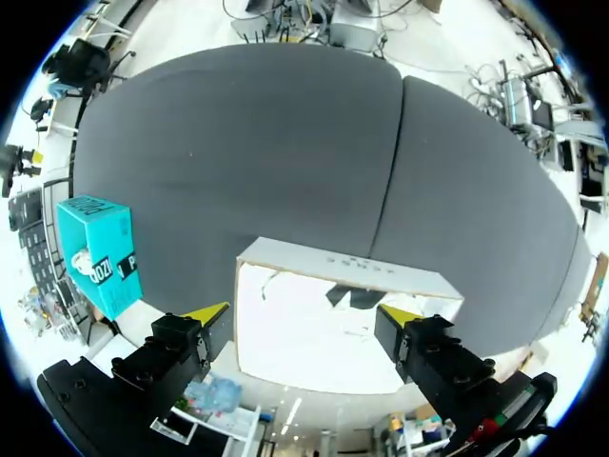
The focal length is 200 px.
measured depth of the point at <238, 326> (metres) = 0.311
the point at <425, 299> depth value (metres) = 0.257
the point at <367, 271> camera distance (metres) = 0.301
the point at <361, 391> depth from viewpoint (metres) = 0.338
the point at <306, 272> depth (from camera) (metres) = 0.266
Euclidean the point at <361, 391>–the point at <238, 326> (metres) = 0.313
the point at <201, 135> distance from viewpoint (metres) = 0.324
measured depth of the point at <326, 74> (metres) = 0.275
